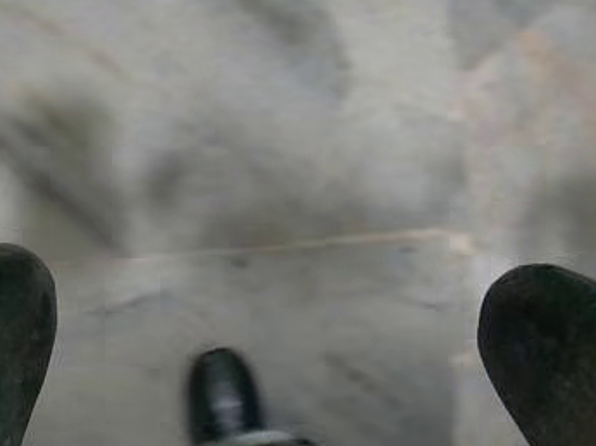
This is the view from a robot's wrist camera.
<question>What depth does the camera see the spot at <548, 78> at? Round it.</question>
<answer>75 cm</answer>
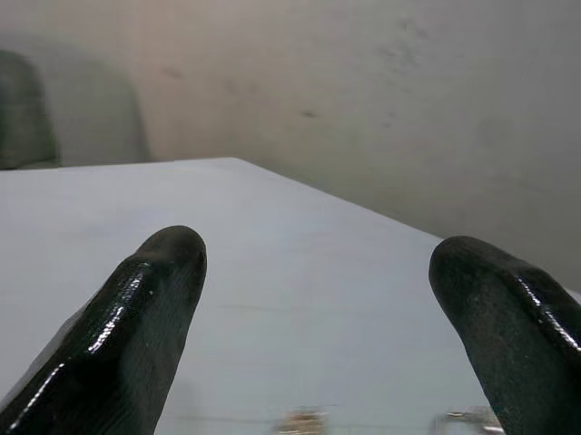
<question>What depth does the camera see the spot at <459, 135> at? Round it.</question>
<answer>81 cm</answer>
